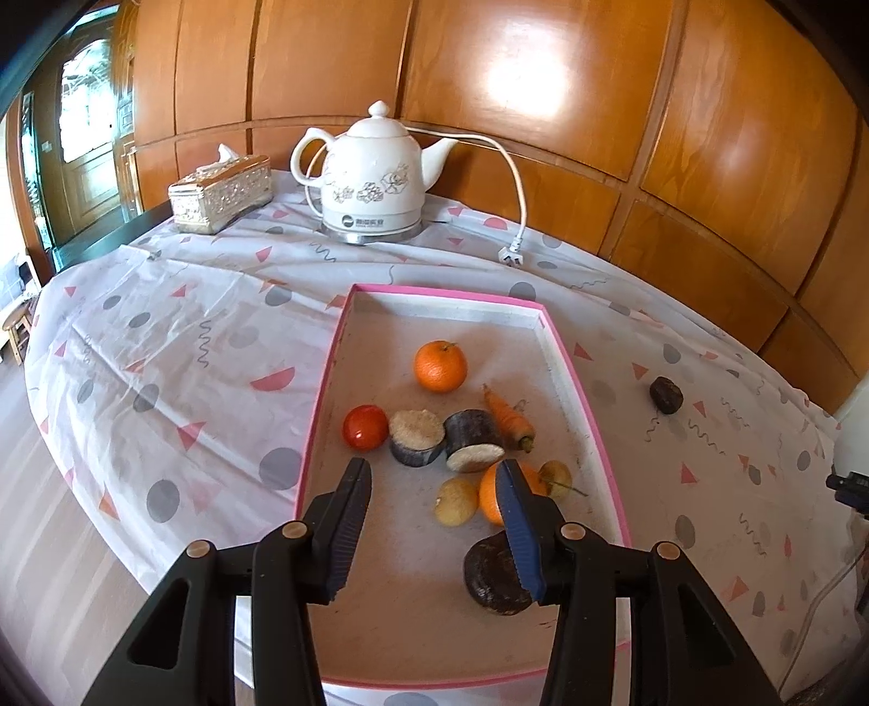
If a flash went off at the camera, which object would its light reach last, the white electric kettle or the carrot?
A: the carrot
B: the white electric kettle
B
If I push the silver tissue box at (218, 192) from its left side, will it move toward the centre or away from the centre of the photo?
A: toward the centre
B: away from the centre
A
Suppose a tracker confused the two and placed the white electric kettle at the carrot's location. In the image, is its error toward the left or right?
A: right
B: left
A
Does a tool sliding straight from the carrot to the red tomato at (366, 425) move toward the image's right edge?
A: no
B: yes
A
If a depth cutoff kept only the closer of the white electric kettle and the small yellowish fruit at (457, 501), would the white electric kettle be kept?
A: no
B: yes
A
